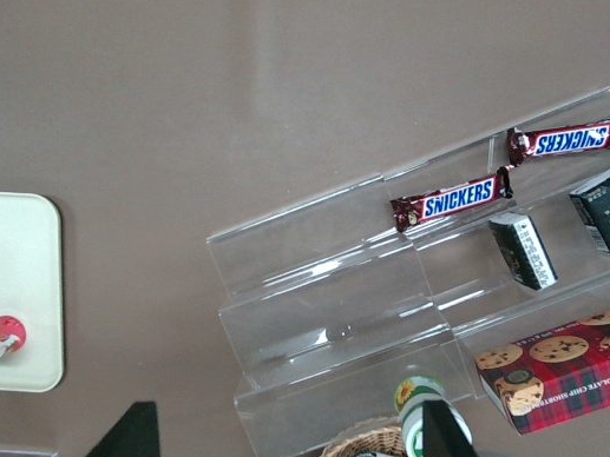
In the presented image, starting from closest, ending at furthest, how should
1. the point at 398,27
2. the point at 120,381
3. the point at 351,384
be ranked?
the point at 351,384
the point at 398,27
the point at 120,381

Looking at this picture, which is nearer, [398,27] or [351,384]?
[351,384]

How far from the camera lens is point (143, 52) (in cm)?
57.7

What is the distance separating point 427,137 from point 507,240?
0.16 metres

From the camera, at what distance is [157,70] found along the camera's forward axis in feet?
1.90

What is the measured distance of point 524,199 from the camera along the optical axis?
0.54m

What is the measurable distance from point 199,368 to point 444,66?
0.49m

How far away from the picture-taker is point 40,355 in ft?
2.02

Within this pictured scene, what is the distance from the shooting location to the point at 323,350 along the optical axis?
1.890 ft

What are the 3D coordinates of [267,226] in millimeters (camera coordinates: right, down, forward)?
(-46, -2, 583)

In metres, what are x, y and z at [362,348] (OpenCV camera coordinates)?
(0.066, 0.136, 0.524)

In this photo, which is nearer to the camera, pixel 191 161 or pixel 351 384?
pixel 351 384

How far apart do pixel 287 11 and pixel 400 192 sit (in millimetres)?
253

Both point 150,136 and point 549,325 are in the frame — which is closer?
point 549,325

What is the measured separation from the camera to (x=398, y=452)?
0.57m

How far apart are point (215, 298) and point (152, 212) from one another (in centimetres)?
13.2

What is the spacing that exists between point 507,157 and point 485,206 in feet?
0.22

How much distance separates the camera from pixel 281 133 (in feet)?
1.89

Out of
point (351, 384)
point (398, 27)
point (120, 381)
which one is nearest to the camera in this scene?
point (351, 384)

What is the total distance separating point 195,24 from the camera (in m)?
0.57

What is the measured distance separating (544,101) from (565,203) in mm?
125

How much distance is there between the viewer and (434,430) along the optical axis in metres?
0.12

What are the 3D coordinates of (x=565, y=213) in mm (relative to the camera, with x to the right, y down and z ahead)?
(320, -18, 565)
